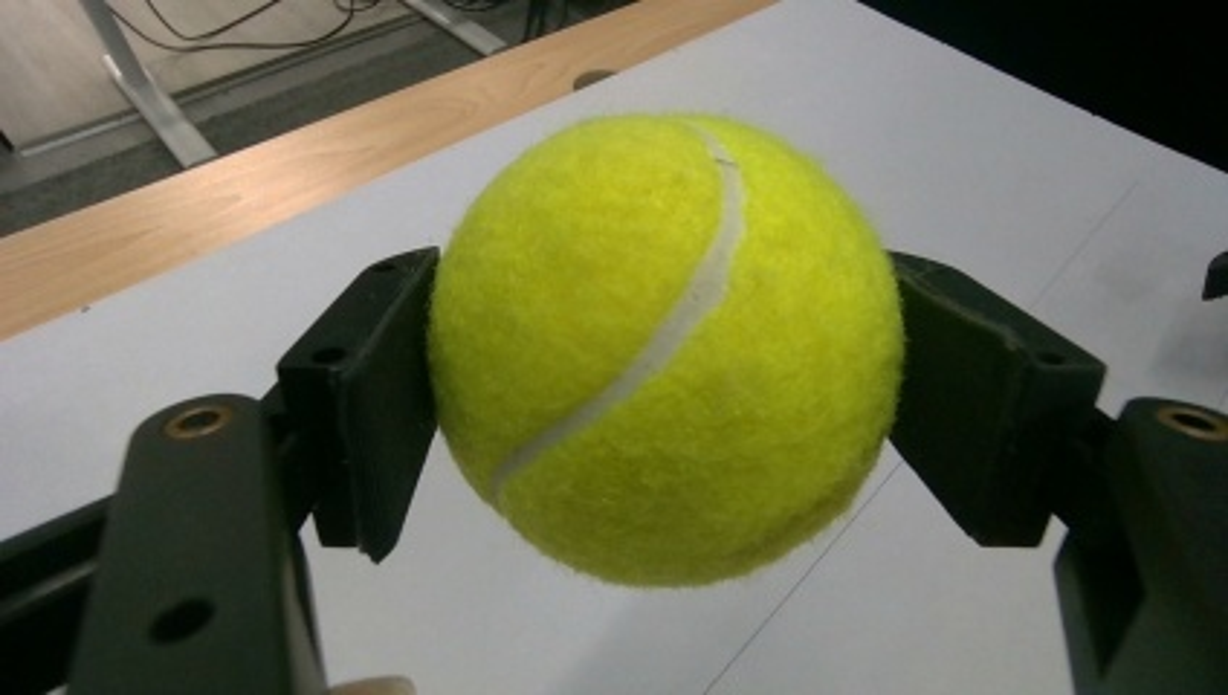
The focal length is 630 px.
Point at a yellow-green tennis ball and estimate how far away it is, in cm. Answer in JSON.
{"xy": [667, 337], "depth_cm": 7.2}
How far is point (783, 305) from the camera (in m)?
0.074
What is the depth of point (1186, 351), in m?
0.332
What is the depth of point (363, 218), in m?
0.339
